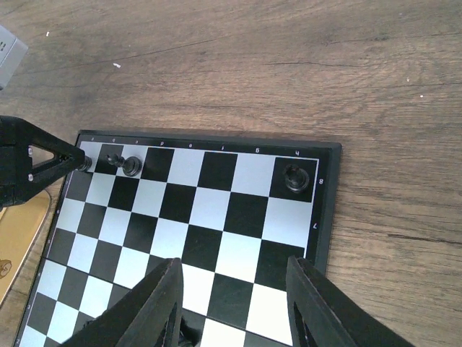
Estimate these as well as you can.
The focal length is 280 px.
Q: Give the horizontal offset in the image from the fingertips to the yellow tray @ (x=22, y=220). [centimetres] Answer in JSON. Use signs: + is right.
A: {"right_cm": -23.1}
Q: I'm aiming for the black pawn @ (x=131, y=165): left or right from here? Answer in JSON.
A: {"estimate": "left"}
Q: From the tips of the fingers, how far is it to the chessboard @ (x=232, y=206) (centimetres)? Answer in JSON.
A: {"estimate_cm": 12.7}
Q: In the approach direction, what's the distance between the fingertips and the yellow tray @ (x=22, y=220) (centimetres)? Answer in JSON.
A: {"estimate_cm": 17.9}
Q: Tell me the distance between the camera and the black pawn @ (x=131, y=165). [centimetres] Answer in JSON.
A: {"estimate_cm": 26.0}
